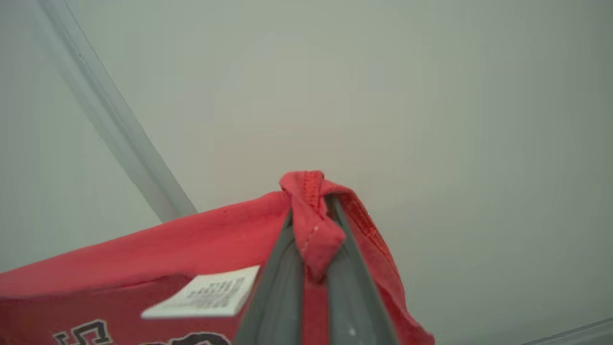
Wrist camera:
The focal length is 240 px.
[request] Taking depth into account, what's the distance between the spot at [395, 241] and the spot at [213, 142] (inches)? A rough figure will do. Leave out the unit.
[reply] 14
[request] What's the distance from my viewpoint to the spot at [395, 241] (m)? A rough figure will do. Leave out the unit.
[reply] 0.42
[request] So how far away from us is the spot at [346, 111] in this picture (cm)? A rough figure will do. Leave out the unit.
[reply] 36
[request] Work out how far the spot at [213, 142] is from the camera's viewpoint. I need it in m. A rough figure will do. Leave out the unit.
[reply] 0.40
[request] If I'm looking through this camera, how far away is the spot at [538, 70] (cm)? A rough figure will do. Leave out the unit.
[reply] 32
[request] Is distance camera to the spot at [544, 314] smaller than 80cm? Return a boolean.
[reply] true
